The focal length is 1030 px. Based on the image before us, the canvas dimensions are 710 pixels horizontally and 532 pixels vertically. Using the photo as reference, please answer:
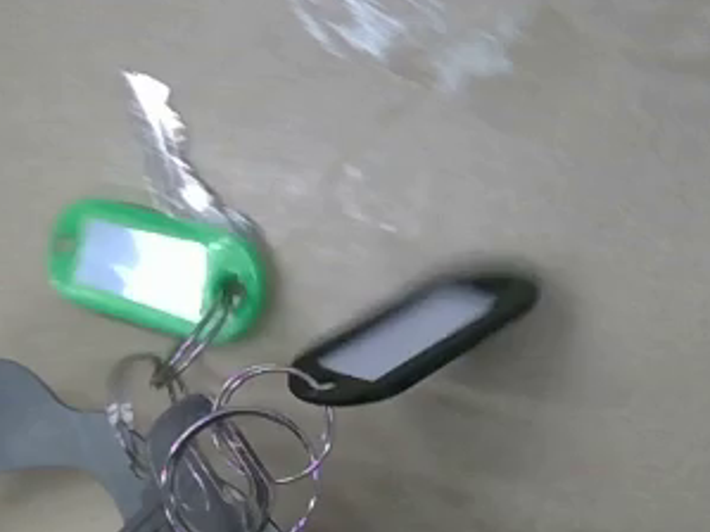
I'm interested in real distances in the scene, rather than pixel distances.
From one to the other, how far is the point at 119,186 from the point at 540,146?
0.280ft

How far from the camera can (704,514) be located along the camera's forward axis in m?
0.169

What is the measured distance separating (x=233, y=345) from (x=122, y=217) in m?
0.034

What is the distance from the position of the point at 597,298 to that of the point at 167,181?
0.087 m

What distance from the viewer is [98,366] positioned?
0.214m

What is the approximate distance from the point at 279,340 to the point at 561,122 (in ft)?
0.215

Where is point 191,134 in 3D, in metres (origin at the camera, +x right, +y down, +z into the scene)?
(-0.032, -0.025, 0.205)

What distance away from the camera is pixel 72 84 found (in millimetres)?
216

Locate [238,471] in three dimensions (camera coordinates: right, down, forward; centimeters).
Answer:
(-2.1, 3.6, 18.0)

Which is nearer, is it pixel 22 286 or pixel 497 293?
pixel 497 293

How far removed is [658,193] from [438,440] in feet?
0.188

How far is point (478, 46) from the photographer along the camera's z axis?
0.605ft

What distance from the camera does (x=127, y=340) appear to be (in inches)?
8.31

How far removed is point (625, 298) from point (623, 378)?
0.014 metres

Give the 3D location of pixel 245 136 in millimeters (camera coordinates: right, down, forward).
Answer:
(-21, -24, 201)

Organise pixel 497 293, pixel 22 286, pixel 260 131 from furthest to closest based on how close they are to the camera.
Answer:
pixel 22 286
pixel 260 131
pixel 497 293

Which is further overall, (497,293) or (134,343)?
(134,343)

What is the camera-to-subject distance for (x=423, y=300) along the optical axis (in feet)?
0.585

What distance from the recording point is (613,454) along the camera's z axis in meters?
0.175

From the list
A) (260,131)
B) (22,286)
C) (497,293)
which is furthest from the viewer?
(22,286)

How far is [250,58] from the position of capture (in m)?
0.200

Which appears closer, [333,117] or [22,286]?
[333,117]

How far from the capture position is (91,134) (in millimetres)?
214
